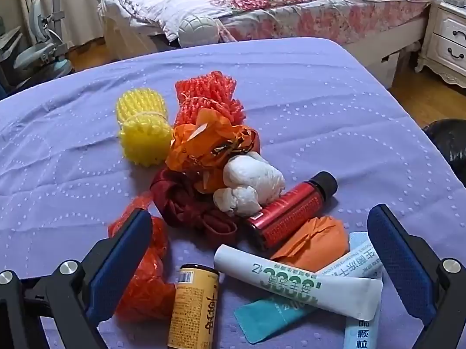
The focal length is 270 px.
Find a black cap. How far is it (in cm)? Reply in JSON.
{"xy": [324, 183], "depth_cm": 17.6}
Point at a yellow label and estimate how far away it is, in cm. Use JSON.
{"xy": [193, 316], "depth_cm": 11.0}
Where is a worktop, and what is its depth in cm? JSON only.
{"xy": [38, 175], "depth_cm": 20.5}
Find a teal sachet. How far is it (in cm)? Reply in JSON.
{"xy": [260, 318], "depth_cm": 12.2}
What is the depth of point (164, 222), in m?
0.171
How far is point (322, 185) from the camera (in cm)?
17.5
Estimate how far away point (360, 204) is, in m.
0.180
